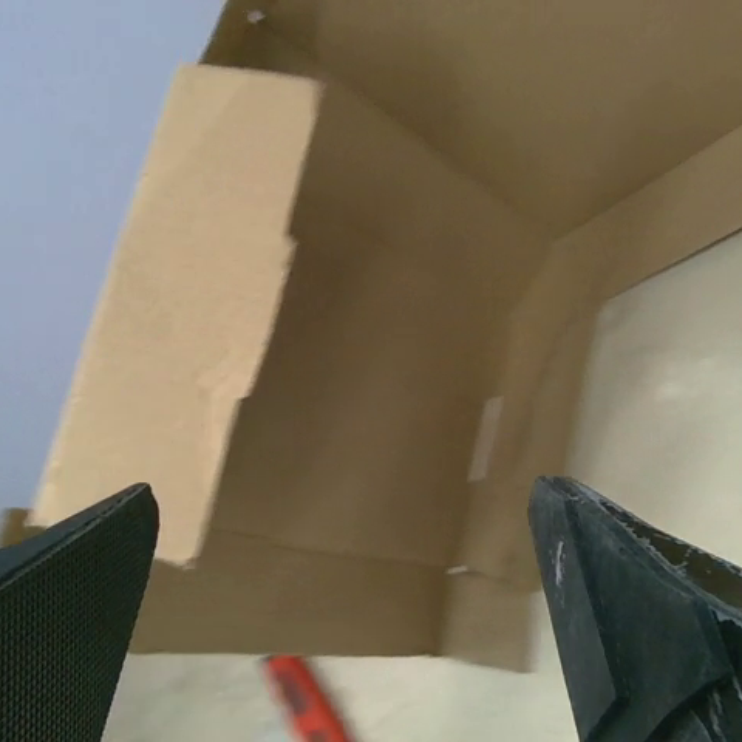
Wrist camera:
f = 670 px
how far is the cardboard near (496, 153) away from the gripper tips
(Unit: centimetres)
31.6
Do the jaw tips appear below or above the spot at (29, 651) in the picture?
above
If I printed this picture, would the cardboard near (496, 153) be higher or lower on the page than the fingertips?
higher
